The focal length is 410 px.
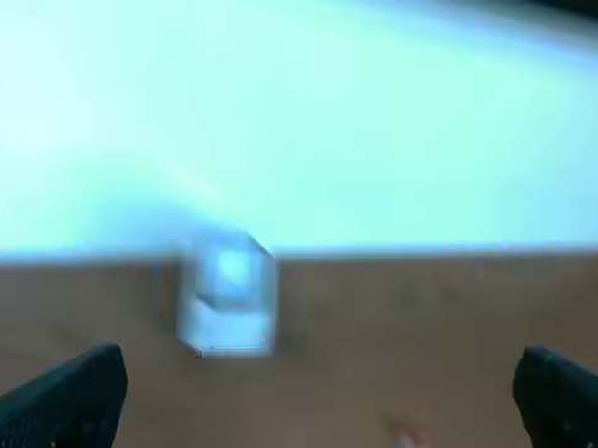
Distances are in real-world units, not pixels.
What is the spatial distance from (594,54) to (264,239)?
1.571ft

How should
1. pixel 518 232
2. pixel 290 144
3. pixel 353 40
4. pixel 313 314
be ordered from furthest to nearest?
pixel 518 232, pixel 313 314, pixel 290 144, pixel 353 40

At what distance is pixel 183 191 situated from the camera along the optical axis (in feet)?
1.582

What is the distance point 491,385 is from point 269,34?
0.526 meters

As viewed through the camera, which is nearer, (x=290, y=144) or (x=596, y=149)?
(x=290, y=144)

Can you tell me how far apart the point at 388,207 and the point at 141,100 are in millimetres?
351

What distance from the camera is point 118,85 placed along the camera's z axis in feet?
1.246

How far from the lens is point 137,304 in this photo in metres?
0.514

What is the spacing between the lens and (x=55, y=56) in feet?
1.157

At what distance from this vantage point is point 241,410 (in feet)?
1.491

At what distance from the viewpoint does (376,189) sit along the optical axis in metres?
0.551

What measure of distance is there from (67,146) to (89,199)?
0.238 ft

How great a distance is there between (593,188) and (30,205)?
0.828 meters

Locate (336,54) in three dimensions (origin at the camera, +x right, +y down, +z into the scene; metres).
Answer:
(0.038, -0.169, 0.400)

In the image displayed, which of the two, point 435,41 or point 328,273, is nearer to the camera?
point 435,41

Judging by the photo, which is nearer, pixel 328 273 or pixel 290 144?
pixel 290 144

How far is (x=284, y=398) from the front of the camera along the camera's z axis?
0.474 meters

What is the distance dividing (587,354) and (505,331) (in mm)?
148

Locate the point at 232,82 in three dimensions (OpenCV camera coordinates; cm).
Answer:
(-6.5, -13.9, 40.0)

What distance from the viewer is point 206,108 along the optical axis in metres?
0.413

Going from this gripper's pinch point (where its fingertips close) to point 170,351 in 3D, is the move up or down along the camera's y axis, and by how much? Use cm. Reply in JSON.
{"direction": "down", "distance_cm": 11.7}

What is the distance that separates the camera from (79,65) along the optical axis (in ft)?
1.184

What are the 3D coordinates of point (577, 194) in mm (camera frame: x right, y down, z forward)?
(480, -50, 670)

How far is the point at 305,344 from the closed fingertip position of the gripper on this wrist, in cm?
45.2

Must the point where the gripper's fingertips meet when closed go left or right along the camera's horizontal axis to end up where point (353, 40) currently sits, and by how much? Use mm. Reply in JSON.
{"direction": "right", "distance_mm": 50}

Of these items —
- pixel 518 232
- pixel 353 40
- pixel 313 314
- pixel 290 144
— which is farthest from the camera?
pixel 518 232

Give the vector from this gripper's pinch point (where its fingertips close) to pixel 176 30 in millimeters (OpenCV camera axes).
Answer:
(-110, -203, 261)
